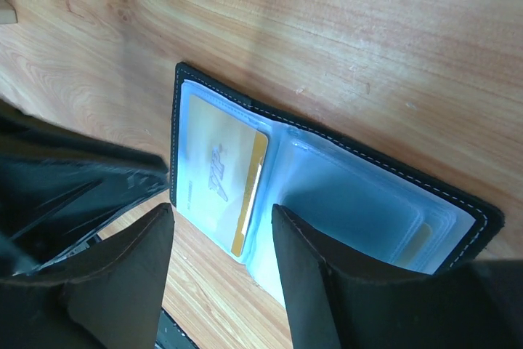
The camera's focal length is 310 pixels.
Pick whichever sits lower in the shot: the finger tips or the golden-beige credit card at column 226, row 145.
The finger tips are lower in the shot.
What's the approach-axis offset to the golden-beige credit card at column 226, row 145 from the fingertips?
I'd say 32 millimeters.
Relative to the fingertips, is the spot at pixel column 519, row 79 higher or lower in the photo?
The spot at pixel column 519, row 79 is higher in the photo.
